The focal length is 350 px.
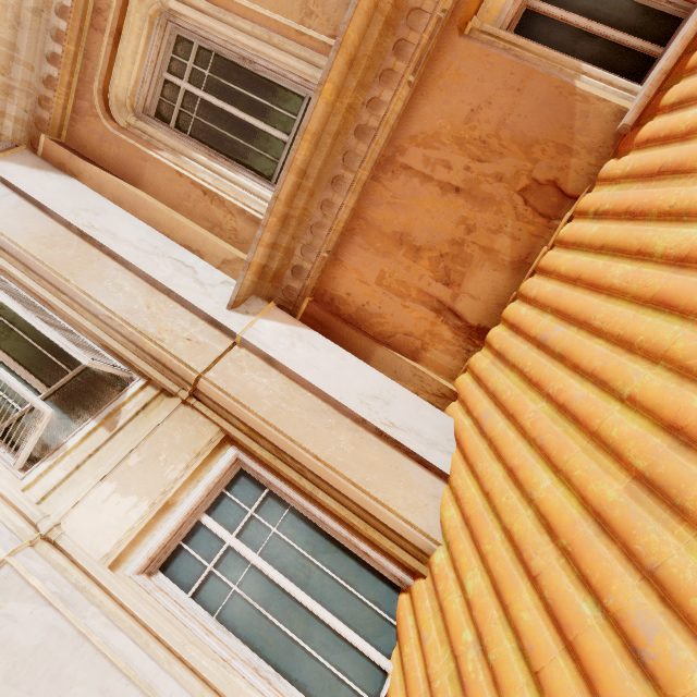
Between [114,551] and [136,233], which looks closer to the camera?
[114,551]

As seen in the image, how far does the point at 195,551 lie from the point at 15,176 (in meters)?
4.65

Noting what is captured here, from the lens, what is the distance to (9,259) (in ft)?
12.1

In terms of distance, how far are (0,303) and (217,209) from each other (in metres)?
2.53

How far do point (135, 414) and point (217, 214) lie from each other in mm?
2306

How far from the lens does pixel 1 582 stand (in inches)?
89.0

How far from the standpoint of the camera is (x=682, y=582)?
1.39 m

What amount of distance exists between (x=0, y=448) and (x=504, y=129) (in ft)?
16.6

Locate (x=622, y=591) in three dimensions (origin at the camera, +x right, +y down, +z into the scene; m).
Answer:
(1.22, 1.09, 1.56)

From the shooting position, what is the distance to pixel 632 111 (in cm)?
266

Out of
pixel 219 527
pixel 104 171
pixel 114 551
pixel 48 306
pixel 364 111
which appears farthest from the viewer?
pixel 104 171

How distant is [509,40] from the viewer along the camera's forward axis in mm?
3057

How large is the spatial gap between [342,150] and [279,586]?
3908 millimetres

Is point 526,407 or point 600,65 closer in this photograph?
point 526,407

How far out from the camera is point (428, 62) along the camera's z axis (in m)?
3.15

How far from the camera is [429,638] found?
2.45 m

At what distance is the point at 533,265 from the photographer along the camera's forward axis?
3.17 metres

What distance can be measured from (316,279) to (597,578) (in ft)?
10.4

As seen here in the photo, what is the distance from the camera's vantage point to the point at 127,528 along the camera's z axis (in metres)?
2.65

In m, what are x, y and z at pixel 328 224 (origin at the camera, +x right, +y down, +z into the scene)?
(-0.20, -1.26, 3.54)

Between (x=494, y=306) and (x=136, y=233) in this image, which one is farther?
(x=136, y=233)

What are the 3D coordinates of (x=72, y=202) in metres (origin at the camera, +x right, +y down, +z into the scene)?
(-3.16, -1.68, 3.99)

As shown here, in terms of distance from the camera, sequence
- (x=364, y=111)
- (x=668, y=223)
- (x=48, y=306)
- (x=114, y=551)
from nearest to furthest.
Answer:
(x=668, y=223)
(x=114, y=551)
(x=364, y=111)
(x=48, y=306)
